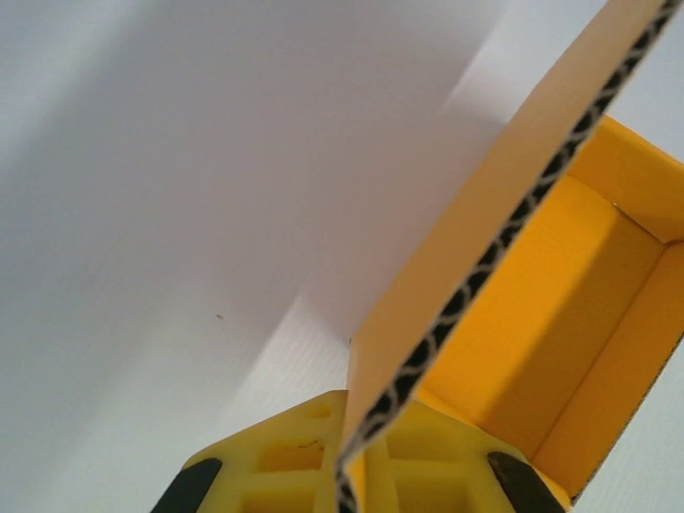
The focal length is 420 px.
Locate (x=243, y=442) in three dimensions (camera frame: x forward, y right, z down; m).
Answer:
(0.068, -0.016, 0.031)

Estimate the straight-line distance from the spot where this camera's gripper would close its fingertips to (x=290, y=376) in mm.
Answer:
114

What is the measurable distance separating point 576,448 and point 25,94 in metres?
0.294

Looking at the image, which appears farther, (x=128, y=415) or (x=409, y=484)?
(x=128, y=415)

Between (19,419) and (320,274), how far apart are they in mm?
147

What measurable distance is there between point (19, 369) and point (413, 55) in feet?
0.796

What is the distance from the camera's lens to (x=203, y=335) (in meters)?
0.196

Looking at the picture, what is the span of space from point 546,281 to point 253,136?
16.3 centimetres

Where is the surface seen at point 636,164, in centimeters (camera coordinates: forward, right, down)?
(18.8, 13.5, -4.2)

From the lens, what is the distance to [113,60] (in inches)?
7.80

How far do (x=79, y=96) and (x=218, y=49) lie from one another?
2.71 inches

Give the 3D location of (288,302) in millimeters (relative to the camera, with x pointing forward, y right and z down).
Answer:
(203, -24, 22)

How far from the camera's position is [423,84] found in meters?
0.222

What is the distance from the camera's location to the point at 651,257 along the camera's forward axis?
0.703ft

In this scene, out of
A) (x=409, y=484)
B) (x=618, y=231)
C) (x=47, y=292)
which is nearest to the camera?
(x=409, y=484)

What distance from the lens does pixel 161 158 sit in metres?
0.199

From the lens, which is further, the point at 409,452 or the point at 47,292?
the point at 47,292

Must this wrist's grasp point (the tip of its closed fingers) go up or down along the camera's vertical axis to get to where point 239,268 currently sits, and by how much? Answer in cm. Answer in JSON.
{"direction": "up", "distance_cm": 2.9}

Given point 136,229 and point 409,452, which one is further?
point 136,229

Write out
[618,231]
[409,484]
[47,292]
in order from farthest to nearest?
[618,231], [47,292], [409,484]

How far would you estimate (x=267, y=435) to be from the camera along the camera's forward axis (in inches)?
2.79

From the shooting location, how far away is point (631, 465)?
0.227 meters

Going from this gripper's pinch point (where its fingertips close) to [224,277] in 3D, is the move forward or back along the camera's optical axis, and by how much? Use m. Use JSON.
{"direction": "forward", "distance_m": 0.107}

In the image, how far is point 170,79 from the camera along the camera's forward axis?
20.2cm

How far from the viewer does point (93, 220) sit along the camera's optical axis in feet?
0.630

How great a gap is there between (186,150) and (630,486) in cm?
29.2

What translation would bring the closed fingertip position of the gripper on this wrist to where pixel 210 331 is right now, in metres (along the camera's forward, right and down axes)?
(0.104, -0.062, 0.001)
